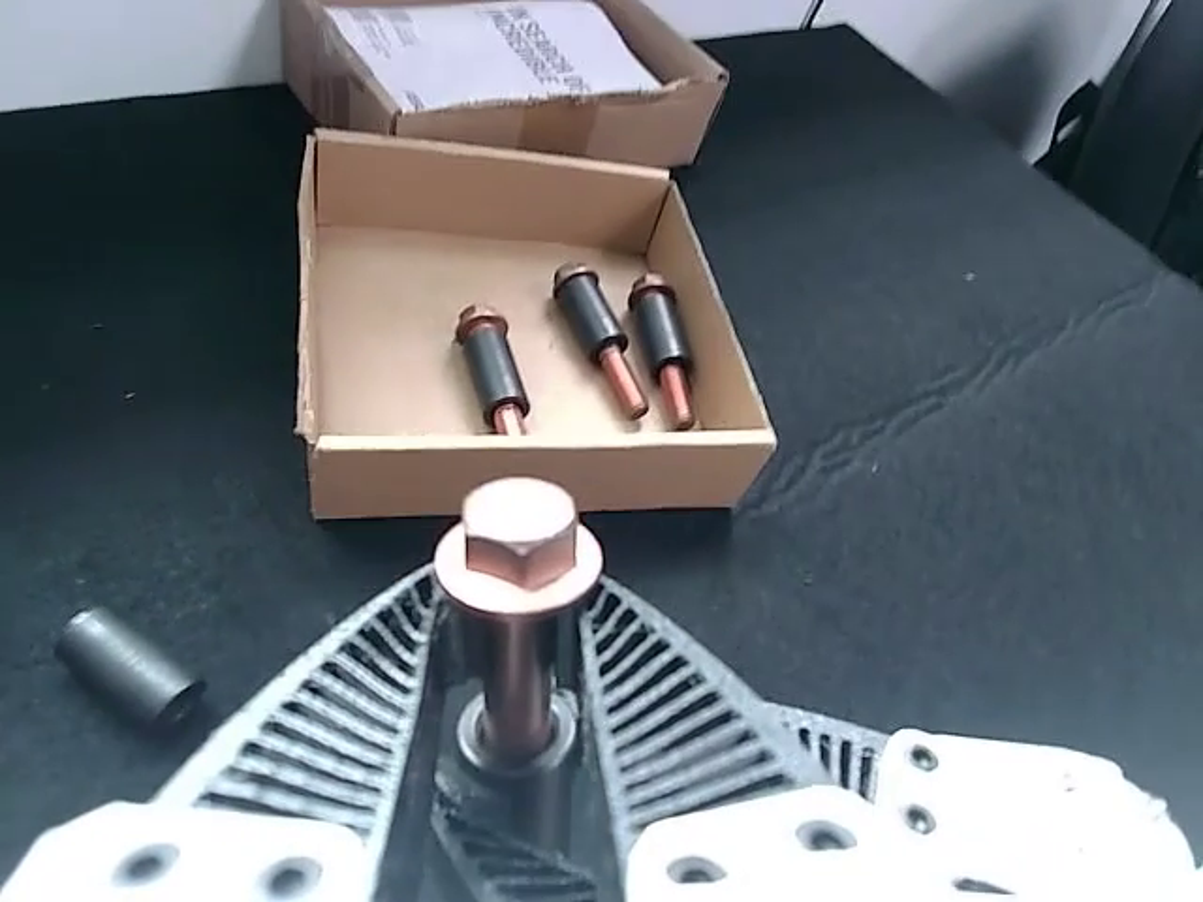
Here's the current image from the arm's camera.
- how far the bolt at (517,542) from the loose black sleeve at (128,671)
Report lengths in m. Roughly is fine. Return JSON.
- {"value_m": 0.16}
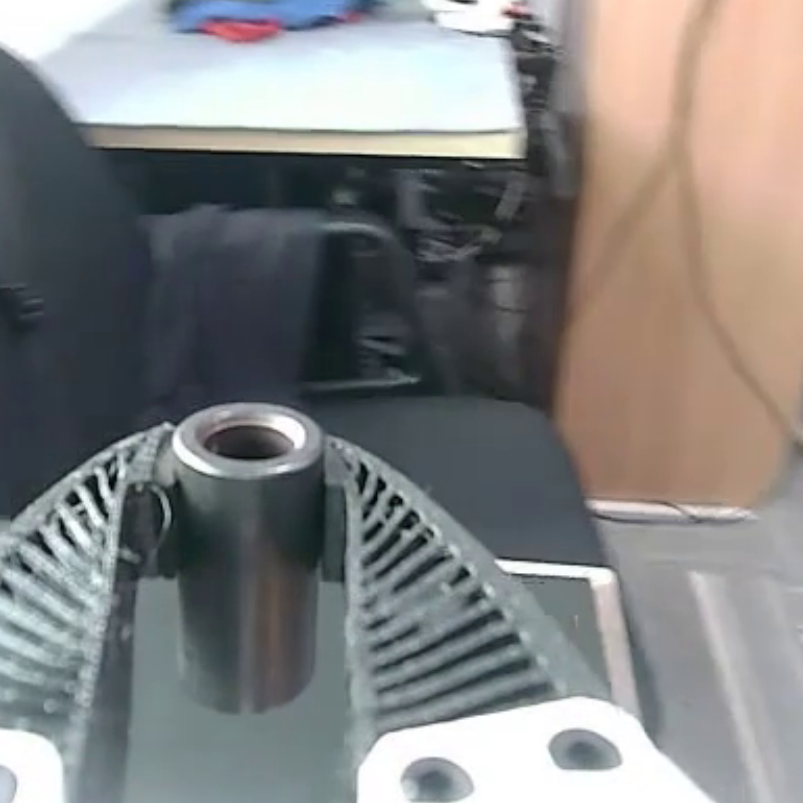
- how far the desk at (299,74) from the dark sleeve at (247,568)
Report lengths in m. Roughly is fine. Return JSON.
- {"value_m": 0.76}
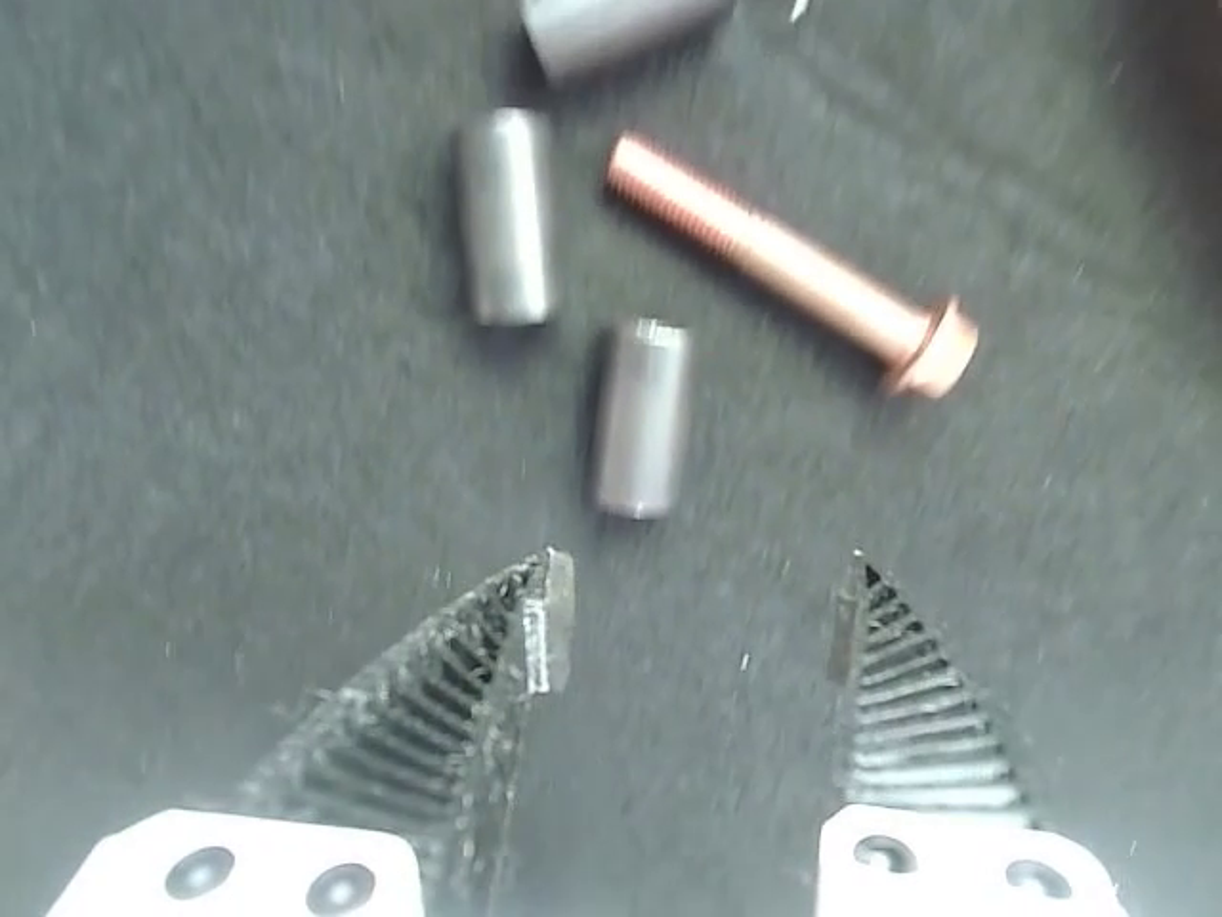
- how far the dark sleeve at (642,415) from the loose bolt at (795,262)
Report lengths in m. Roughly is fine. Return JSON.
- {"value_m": 0.04}
